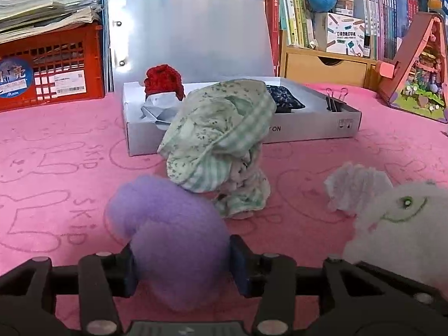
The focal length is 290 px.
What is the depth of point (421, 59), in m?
0.453
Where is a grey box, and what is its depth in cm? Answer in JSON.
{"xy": [313, 122], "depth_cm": 32.0}
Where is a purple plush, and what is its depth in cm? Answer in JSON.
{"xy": [176, 232], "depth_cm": 12.6}
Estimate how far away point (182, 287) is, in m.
0.119
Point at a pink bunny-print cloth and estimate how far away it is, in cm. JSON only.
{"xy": [28, 186], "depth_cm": 24.0}
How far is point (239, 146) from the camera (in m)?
0.151
